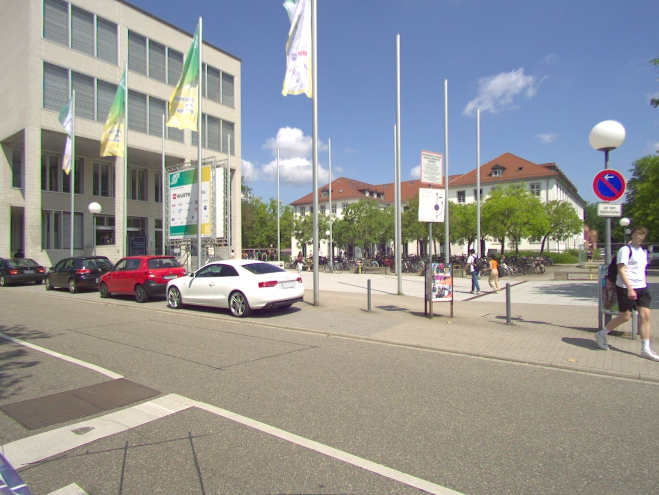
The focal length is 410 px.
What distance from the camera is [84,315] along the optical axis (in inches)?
406

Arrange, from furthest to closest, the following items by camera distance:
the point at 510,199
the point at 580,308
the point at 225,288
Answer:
the point at 510,199 → the point at 580,308 → the point at 225,288

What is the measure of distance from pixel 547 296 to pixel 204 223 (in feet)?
44.3

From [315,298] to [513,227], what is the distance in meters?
23.0

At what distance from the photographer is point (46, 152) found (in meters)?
29.3

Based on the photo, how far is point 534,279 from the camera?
2397 cm

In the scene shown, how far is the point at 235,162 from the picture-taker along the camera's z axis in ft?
122

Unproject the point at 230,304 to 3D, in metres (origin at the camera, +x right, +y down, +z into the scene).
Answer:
(-2.53, 1.41, 10.34)

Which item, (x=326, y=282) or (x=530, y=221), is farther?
(x=530, y=221)

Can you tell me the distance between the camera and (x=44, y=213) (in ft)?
98.0

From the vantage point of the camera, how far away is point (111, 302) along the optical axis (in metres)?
13.4

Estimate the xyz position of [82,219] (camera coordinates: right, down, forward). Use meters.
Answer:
(-19.29, -2.12, 31.25)

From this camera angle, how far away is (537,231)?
91.6 feet

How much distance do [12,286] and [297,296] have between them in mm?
19144

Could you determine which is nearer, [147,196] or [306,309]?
[306,309]

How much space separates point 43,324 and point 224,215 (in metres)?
9.32

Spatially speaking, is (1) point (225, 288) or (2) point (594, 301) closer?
(1) point (225, 288)

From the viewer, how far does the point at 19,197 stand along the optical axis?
2782 centimetres

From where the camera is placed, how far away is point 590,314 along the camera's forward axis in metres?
10.2

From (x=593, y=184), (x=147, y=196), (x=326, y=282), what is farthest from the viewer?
(x=147, y=196)

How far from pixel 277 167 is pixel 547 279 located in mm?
21442

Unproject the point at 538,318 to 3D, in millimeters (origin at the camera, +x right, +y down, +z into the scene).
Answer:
(4870, 1610, 9847)

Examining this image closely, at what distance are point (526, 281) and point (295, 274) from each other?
17.0 metres
